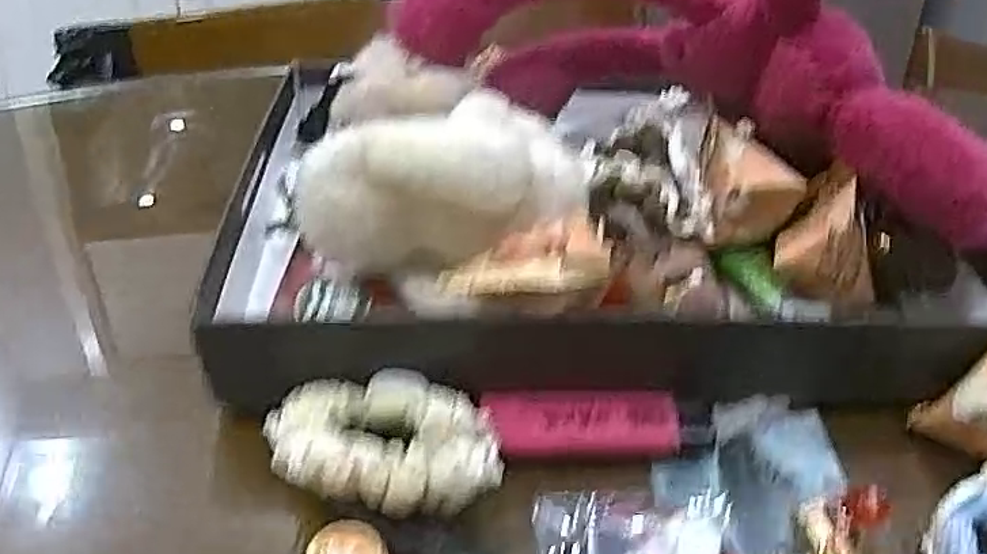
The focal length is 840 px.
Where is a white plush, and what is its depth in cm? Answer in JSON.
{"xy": [391, 193], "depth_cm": 27.1}
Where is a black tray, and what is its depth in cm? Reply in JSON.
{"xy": [903, 352], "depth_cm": 28.2}
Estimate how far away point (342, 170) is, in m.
0.276
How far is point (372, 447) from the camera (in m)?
0.235
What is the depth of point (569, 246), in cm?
25.8
